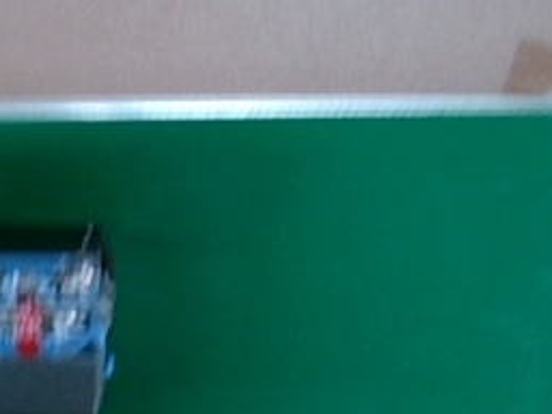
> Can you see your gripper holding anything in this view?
No, nothing can be clearly seen held by a gripper in this view.
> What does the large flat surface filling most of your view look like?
It is a plain green surface with a pale, silvery strip along its far edge.
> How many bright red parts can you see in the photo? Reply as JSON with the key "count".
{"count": 1}
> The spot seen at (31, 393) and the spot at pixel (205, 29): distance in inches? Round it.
5
